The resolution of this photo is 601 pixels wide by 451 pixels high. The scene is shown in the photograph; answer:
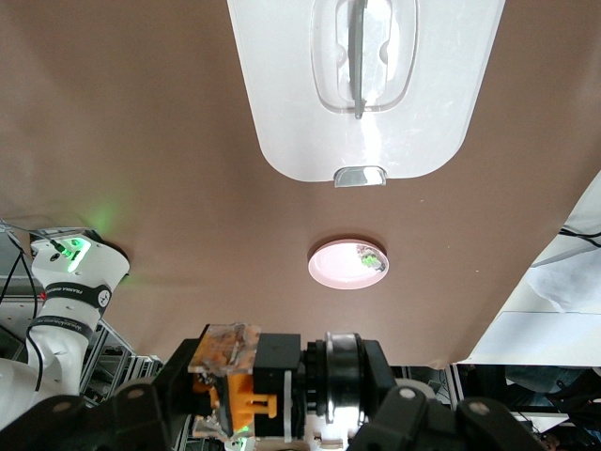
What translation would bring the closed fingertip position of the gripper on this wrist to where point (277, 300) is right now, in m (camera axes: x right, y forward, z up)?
(-0.060, 0.825, -0.129)

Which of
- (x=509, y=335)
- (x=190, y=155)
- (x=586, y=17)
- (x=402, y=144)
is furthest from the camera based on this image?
(x=509, y=335)

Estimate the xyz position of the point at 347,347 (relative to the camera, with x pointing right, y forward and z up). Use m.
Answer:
(0.017, 0.142, -0.046)

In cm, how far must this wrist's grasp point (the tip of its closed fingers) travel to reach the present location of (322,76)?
28.9

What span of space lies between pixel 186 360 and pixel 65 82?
1.860ft

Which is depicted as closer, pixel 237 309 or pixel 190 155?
pixel 190 155

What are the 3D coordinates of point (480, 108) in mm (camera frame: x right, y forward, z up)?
(263, 538, 180)

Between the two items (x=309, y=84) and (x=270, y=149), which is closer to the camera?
(x=309, y=84)

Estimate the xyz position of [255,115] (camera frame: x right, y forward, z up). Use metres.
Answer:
(-0.052, 0.396, 0.125)

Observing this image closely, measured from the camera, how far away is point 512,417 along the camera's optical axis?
0.331 feet

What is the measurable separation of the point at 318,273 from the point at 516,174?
45.4 cm

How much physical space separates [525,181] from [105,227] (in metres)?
0.837

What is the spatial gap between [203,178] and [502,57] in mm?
504

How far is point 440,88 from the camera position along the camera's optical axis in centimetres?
36.4

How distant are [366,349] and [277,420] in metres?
0.043

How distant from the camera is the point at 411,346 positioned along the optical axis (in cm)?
119.1

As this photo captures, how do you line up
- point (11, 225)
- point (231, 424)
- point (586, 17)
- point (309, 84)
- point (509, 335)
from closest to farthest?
point (231, 424)
point (309, 84)
point (586, 17)
point (11, 225)
point (509, 335)

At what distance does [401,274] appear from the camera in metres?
0.876

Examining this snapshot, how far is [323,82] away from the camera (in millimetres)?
362

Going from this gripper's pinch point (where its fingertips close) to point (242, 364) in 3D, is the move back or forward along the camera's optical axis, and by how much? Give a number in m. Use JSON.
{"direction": "back", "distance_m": 0.034}

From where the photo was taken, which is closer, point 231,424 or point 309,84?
point 231,424

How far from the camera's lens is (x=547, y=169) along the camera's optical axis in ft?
2.027

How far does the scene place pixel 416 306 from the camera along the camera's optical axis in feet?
3.245

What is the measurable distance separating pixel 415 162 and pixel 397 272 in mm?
482

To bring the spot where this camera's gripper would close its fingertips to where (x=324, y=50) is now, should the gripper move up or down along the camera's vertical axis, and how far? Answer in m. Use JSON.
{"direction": "up", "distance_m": 0.230}

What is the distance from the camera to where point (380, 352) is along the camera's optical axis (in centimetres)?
14.4

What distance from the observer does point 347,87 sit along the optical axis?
365mm
